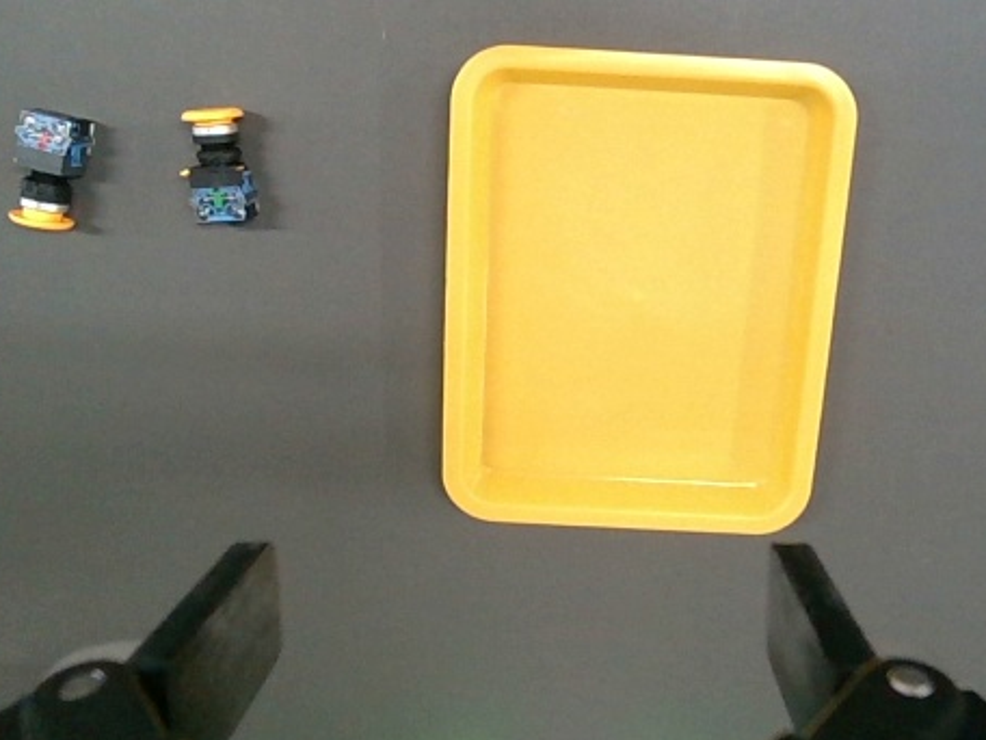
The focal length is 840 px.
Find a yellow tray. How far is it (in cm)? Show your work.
Pixel: (645, 243)
Edge pixels: (629, 526), (657, 55)
Size in the image = √((657 - 629)² + (526 - 55)²) = 472 px
True size ≈ 33.2 cm
Depth = focal length · true size / size in the image = 840 · 33.2 / 472 = 59.1 cm
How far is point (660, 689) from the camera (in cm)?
66.5
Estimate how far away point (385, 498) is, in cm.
63.5
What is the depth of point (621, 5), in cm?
55.9
